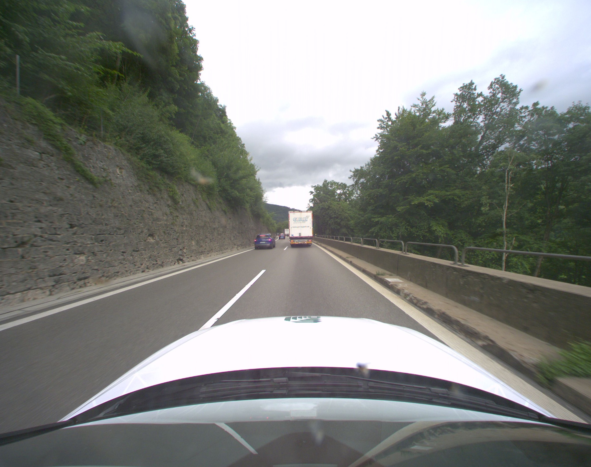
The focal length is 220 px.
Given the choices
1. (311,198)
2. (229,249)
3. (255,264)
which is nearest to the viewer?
(255,264)

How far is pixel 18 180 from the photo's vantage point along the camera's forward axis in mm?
5424

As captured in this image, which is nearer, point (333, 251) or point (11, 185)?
point (11, 185)

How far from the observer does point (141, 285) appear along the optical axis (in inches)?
271

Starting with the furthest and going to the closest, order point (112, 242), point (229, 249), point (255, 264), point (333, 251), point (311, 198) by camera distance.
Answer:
point (311, 198) → point (229, 249) → point (333, 251) → point (255, 264) → point (112, 242)

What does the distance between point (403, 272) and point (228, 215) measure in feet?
59.4

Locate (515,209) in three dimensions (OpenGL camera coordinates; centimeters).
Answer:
(2386, 244, -2448)

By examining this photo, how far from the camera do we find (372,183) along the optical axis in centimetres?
2820

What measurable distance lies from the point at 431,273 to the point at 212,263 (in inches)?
400

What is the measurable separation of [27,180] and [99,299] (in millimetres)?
3533

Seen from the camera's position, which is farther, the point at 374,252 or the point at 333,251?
the point at 333,251

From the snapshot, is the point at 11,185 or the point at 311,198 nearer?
the point at 11,185

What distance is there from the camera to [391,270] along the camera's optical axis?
759cm

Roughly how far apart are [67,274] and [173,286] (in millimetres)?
2604

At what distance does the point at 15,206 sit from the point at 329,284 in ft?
26.3

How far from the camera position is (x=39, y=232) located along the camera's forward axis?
218 inches

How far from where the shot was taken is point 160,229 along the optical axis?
1044cm

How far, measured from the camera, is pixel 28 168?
5.72m

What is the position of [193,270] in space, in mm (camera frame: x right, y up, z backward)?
(-4662, -1638, -9688)

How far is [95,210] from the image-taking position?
732 cm

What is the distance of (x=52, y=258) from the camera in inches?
224

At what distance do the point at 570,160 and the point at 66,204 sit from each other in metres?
40.0

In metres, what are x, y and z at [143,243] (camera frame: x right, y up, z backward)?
(-6.39, -0.46, -9.06)
